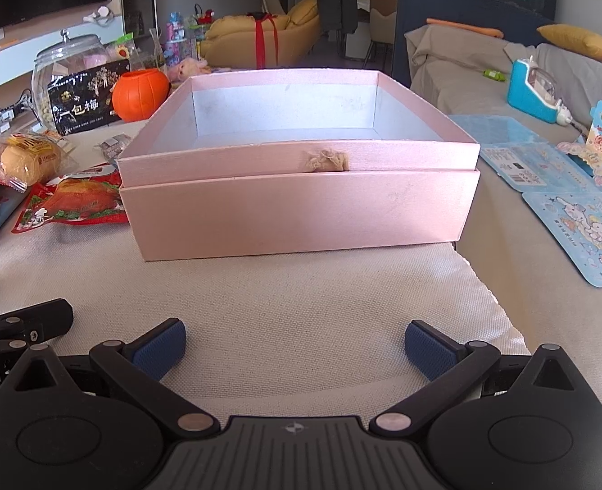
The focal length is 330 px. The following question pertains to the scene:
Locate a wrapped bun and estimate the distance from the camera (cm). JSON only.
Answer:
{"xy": [27, 161], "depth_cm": 21.0}

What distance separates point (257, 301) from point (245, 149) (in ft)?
0.244

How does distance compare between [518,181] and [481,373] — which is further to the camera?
[518,181]

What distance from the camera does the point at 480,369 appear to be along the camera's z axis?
7.3 centimetres

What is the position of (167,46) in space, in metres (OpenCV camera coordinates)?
(-1.288, -1.928, 2.664)

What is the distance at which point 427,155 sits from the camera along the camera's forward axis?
162mm

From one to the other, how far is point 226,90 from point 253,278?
219 mm

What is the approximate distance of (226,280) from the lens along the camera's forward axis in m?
0.176

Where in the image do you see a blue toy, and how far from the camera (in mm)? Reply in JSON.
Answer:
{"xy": [533, 91], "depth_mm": 731}

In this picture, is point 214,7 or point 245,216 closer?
point 245,216

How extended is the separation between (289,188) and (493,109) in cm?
89.0

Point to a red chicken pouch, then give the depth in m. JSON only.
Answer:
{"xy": [74, 204], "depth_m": 0.206}

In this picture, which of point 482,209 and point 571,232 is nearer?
point 571,232

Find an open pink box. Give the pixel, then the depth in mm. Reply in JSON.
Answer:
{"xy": [299, 211], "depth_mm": 174}

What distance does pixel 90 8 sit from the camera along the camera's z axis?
156.0 cm

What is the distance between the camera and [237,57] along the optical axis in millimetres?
1688

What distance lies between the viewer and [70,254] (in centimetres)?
18.8

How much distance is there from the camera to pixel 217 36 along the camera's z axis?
1.608m

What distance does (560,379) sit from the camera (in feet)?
0.207

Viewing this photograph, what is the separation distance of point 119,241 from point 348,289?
0.149m

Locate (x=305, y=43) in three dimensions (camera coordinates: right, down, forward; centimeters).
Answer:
(3.0, -120.2, 175.5)
